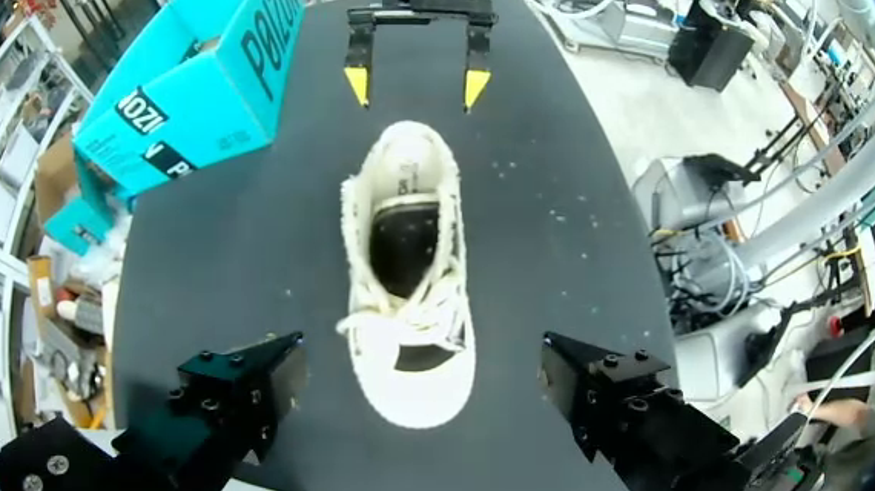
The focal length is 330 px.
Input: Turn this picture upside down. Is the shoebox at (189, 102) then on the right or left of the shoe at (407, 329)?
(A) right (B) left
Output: (A)
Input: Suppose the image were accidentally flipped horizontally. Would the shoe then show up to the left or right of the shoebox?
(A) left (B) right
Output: (A)
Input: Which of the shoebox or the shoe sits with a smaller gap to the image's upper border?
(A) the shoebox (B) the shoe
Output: (A)
